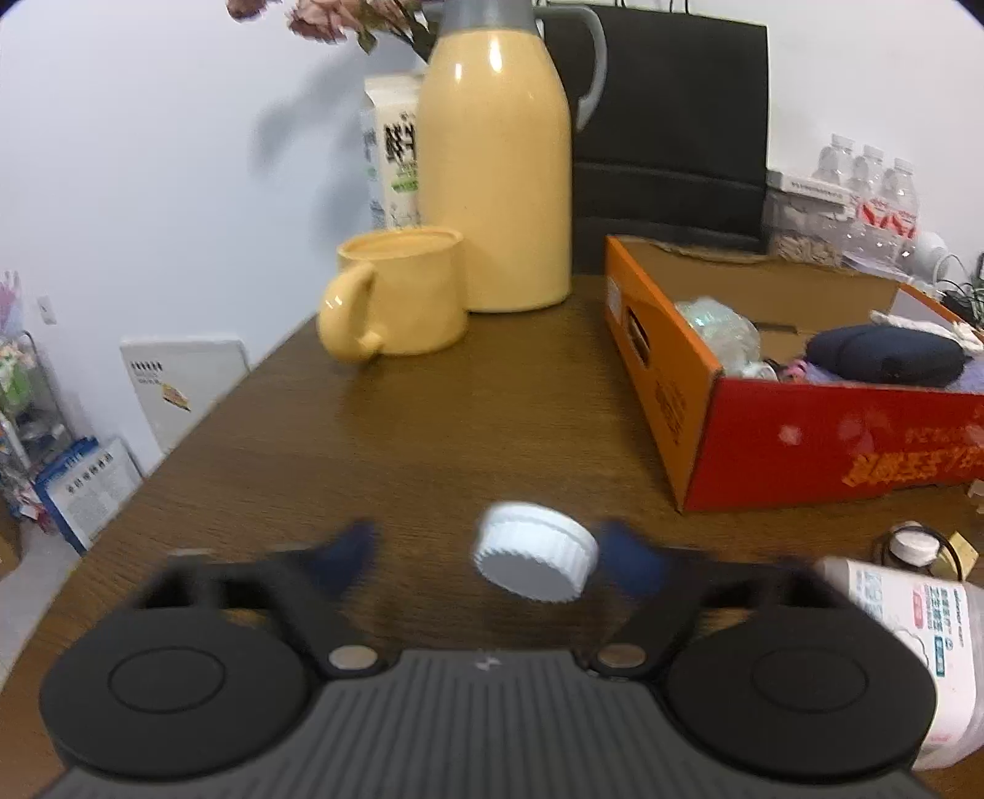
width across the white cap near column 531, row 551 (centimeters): 3.9
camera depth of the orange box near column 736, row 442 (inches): 6.4
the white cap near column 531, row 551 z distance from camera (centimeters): 13.5
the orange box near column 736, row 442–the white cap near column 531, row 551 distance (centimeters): 9.3
